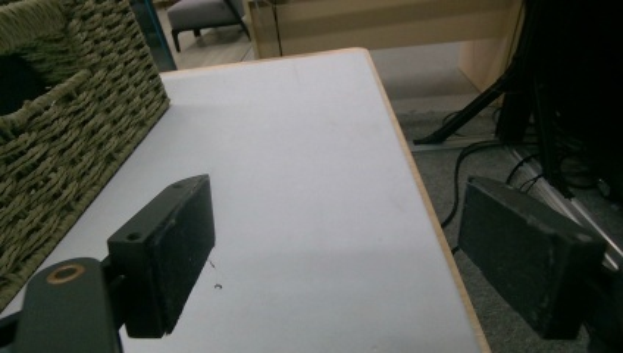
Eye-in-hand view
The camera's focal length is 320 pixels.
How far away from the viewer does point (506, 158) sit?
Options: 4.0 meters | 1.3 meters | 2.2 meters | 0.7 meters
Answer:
1.3 meters
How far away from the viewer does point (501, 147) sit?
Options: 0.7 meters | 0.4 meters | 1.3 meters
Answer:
1.3 meters
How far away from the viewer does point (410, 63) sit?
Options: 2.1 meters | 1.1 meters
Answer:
2.1 meters
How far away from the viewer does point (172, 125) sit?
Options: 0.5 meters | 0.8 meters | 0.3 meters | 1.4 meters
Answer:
0.3 meters
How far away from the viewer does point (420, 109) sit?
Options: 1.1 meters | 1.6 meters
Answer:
1.6 meters
